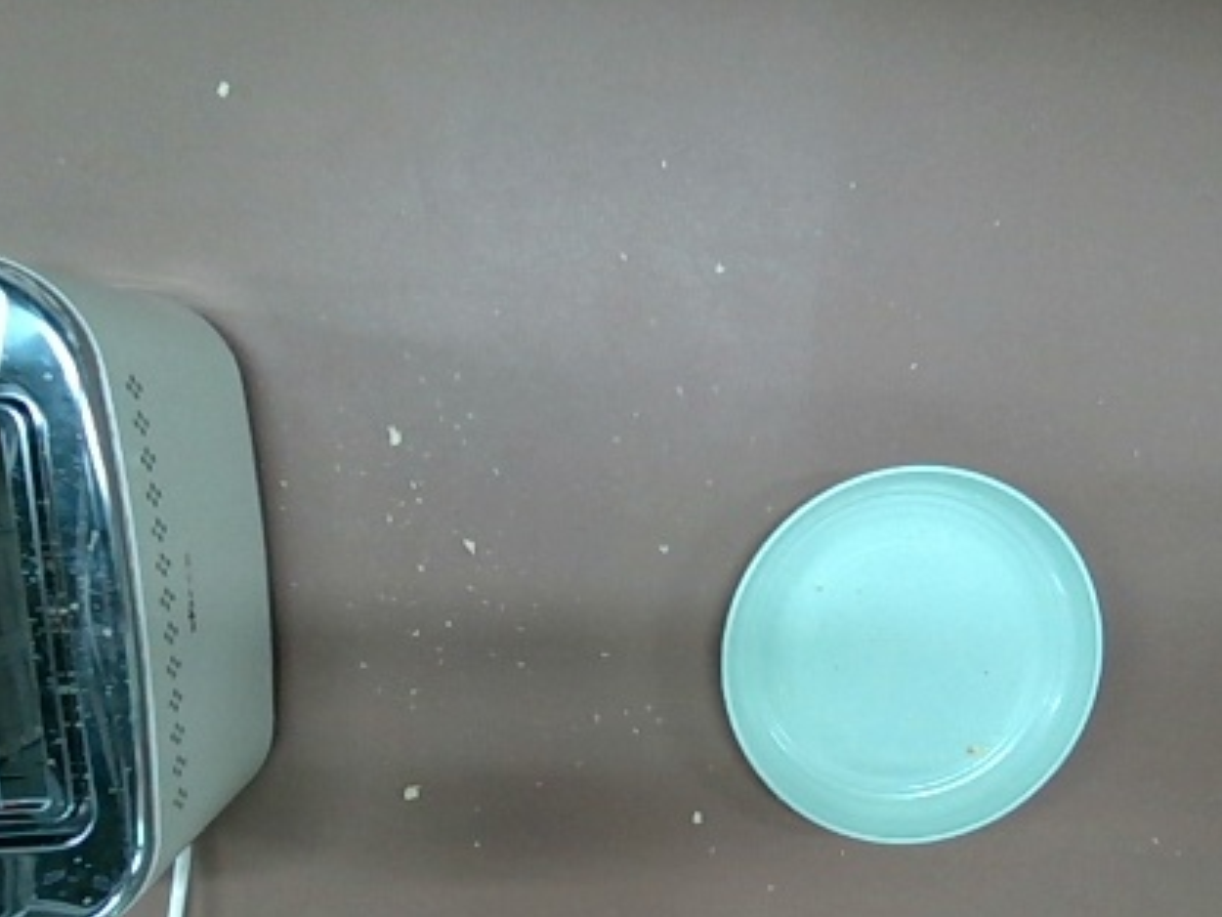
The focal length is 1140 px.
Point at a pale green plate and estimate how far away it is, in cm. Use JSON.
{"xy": [912, 657], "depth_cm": 60.2}
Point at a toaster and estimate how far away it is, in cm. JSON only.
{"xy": [45, 432], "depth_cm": 38.0}
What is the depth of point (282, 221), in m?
0.545
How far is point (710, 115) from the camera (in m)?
0.550
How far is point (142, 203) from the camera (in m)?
0.539
